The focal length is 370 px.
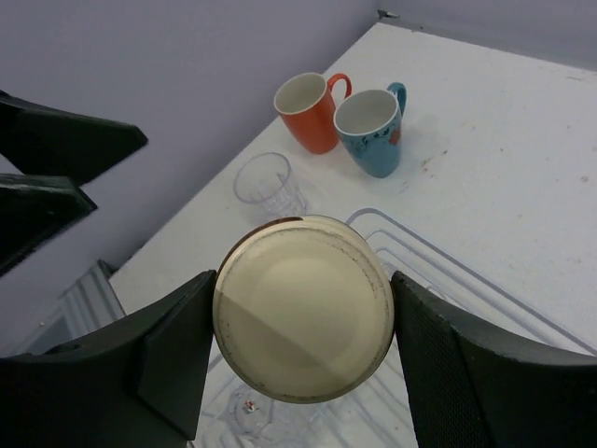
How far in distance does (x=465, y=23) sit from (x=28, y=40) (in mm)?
652

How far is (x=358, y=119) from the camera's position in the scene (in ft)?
1.612

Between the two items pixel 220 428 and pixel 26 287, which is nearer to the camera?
pixel 220 428

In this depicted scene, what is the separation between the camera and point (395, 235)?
18.43 inches

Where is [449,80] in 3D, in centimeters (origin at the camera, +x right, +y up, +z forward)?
(22.4, 23.3, 56.9)

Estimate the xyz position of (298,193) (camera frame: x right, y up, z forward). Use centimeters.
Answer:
(-1.2, 5.5, 56.4)

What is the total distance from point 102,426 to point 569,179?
504 millimetres

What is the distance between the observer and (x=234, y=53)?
0.597 m

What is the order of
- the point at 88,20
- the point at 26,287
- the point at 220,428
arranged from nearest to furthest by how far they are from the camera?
the point at 220,428 < the point at 88,20 < the point at 26,287

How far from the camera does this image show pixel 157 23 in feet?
1.654

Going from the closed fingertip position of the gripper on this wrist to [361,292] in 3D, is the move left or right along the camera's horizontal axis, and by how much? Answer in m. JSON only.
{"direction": "right", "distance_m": 0.020}

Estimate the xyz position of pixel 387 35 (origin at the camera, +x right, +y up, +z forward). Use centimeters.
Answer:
(15.3, 36.3, 68.1)

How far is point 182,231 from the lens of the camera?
0.616m

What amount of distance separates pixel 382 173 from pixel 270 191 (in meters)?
0.185

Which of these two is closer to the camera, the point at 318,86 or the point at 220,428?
the point at 220,428

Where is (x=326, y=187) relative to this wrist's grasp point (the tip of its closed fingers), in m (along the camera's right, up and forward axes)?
(0.033, 0.082, 0.401)

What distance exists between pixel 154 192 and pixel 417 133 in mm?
450

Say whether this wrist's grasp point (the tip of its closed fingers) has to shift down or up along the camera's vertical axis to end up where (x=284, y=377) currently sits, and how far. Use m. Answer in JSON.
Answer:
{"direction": "down", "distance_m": 0.032}

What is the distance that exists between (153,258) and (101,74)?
0.285m

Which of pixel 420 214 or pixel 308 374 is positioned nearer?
pixel 308 374

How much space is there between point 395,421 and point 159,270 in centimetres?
41.5

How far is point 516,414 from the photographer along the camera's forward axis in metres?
0.061

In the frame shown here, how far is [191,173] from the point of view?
0.668 meters

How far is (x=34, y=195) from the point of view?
14.3cm

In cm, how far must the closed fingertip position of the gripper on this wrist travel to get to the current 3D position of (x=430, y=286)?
31.1

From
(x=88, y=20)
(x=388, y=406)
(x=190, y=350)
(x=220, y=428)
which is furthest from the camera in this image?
(x=88, y=20)

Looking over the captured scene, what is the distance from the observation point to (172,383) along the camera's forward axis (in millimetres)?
97
